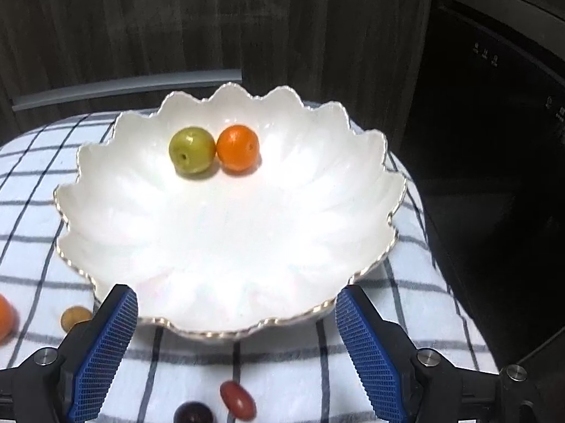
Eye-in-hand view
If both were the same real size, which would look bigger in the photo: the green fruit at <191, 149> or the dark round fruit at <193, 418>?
the dark round fruit
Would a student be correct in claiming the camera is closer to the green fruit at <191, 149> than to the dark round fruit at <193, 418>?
no
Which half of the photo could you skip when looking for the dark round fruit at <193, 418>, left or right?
right
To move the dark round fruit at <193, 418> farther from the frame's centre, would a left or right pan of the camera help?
right
